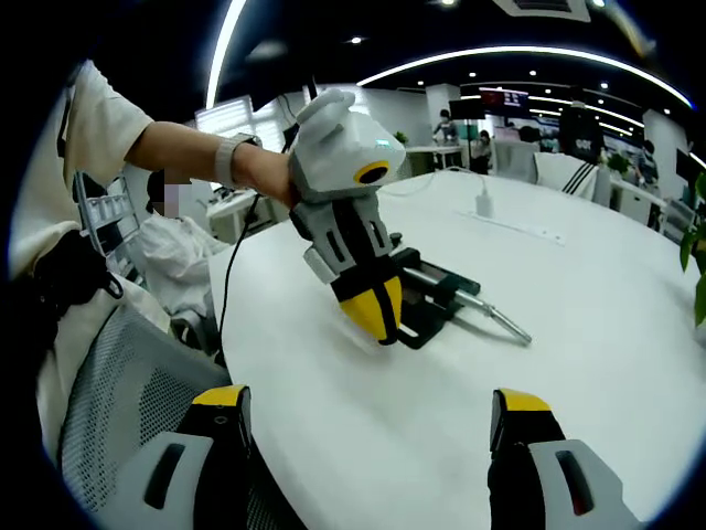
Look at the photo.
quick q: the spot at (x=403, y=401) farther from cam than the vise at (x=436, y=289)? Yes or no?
no

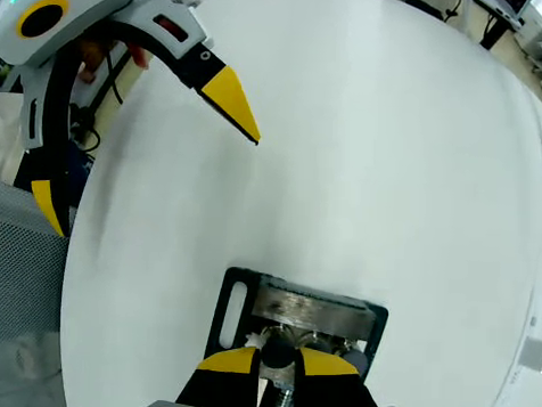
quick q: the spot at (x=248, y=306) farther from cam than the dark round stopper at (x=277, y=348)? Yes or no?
yes

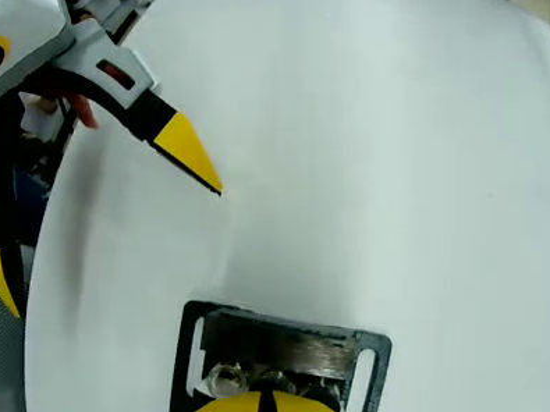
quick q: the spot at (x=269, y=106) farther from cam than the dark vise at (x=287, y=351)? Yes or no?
yes

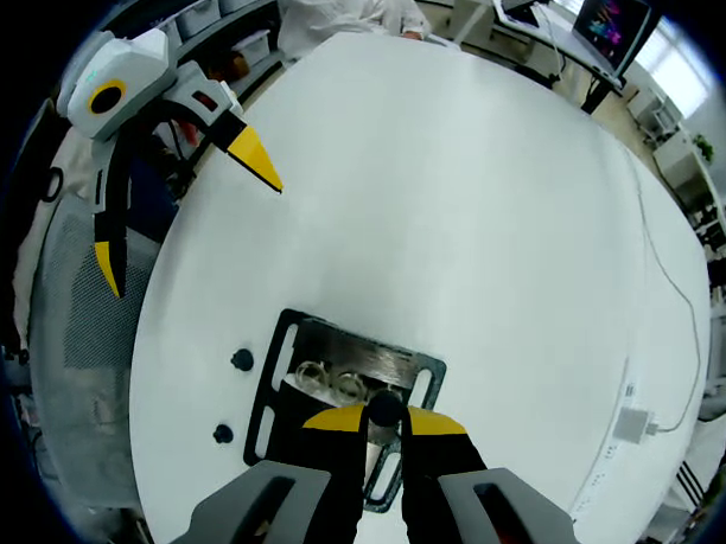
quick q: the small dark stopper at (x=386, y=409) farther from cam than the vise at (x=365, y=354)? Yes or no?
no

